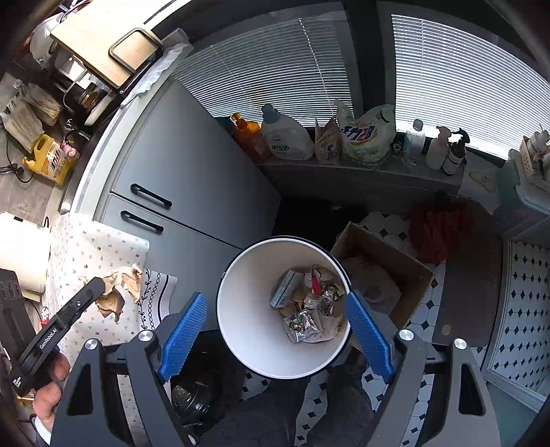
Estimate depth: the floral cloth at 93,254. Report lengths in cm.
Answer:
It's about 28.7 cm away.
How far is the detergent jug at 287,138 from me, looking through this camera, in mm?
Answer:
Looks like 652 mm.
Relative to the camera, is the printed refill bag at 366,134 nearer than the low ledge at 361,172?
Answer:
Yes
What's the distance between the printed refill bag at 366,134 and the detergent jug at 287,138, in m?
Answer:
About 0.263 m.
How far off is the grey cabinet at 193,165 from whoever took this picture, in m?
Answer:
Approximately 0.521 m.
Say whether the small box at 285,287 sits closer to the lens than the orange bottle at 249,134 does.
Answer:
Yes
